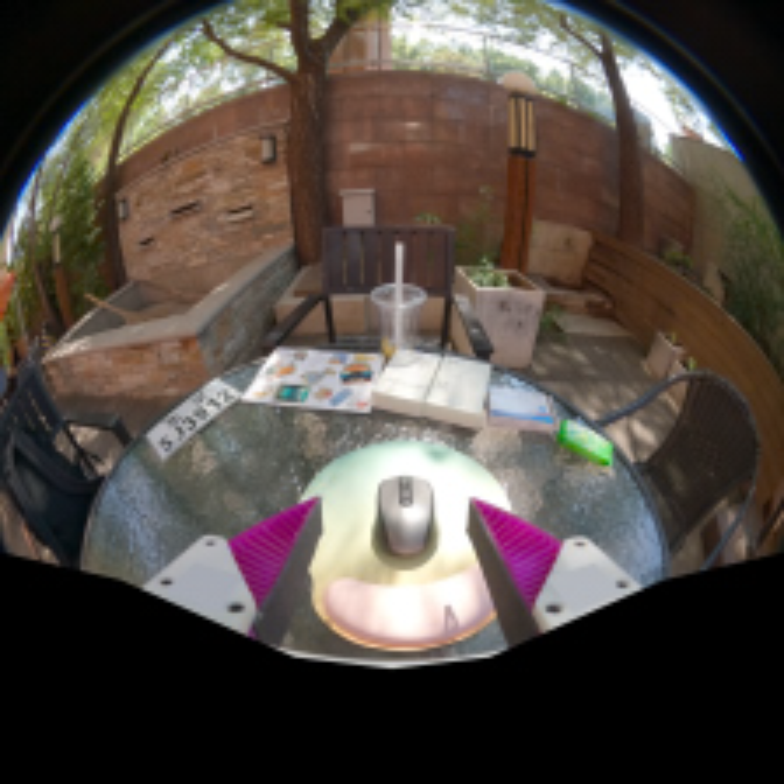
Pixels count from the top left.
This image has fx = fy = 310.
**Question:** The small dark mouse is how far from the camera?
**Answer:** 27.1 centimeters

**Question:** Can I get the width of the small dark mouse?
**Answer:** 4.8 centimeters

